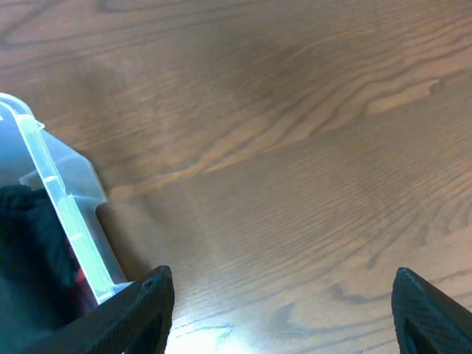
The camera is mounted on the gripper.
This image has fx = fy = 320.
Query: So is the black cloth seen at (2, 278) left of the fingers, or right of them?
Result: left
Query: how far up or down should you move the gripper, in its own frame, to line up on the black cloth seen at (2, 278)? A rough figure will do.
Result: down by 11 centimeters
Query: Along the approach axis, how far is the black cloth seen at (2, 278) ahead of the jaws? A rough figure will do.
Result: ~12 centimeters
